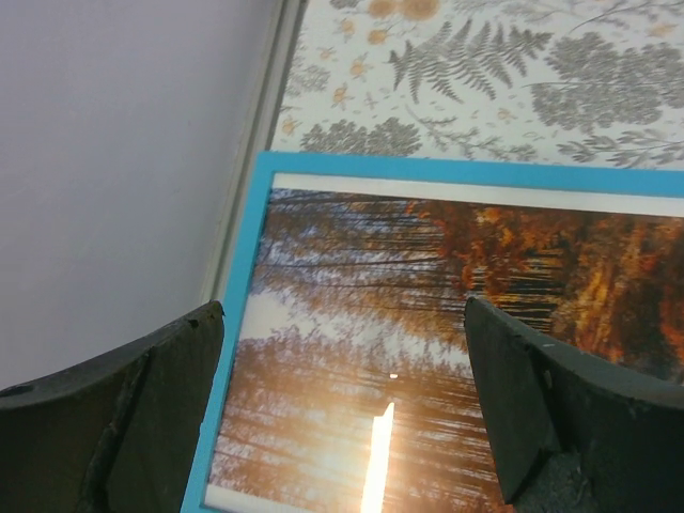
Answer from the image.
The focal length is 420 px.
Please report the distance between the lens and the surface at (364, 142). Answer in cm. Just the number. 41.1
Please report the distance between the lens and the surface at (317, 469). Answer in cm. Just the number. 32.8
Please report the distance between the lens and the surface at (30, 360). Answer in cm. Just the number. 26.8
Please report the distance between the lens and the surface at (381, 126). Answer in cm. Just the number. 41.2
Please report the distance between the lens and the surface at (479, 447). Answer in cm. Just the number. 31.0
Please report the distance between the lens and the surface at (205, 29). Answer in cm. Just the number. 40.5
